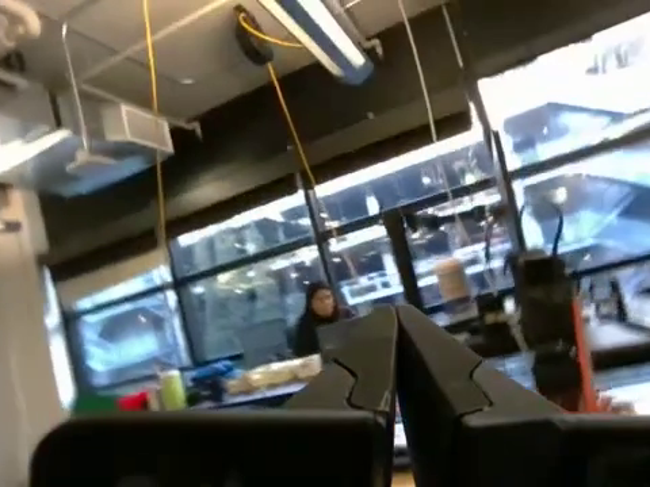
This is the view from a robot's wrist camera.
Operator: Work out how far point (x=206, y=49) is from the camera's viewpoint.
Options: 1.5 meters | 3.1 meters | 6.5 meters
Robot: 3.1 meters
Operator: Work out how far point (x=363, y=149) is from the camera's viewpoint.
Options: 2.0 meters | 3.6 meters
Robot: 3.6 meters
Operator: Work out how far point (x=314, y=198) is from the camera's viewpoint.
Options: 7.2 meters | 3.7 meters
Robot: 3.7 meters
